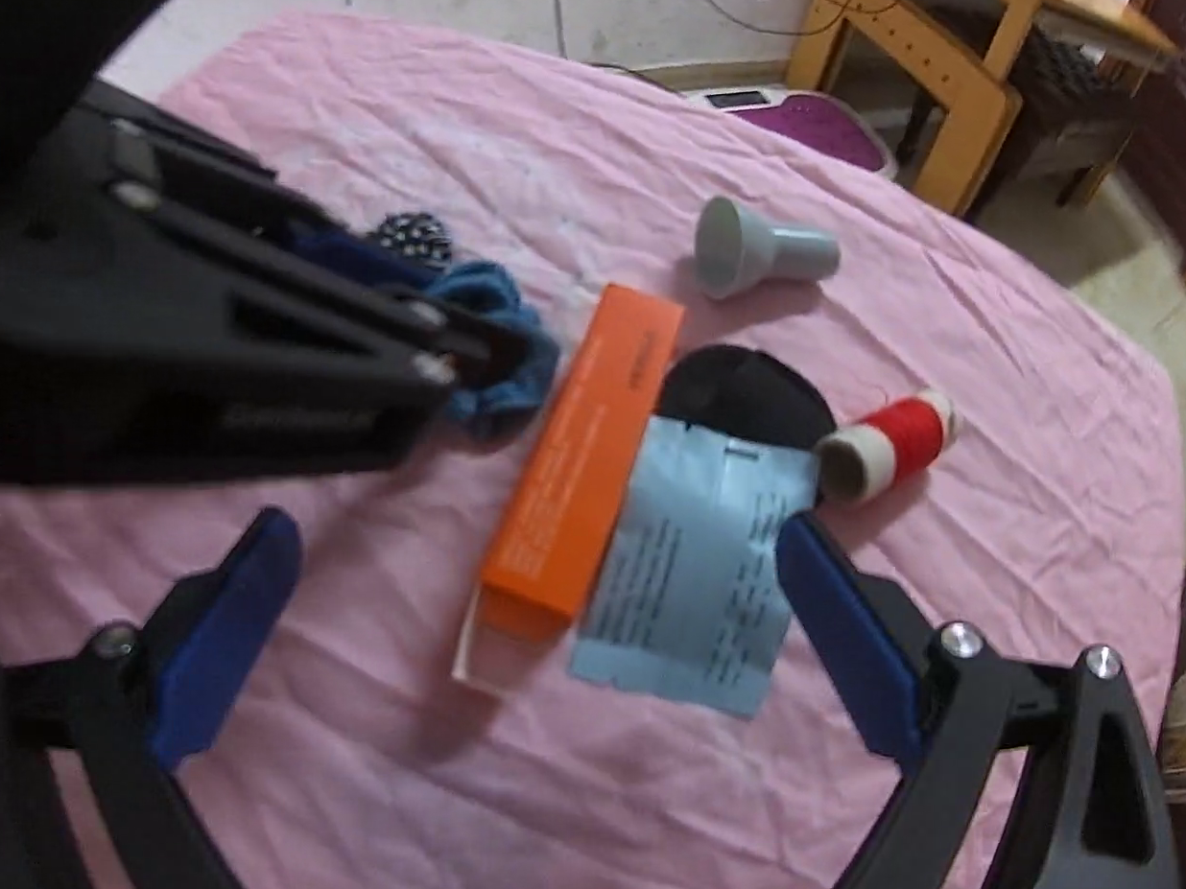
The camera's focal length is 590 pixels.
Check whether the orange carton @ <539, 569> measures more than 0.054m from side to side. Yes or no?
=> No.
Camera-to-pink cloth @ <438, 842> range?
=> 0.107m.
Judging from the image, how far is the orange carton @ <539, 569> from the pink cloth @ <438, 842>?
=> 0.078m.
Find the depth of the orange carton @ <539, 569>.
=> 0.124m.
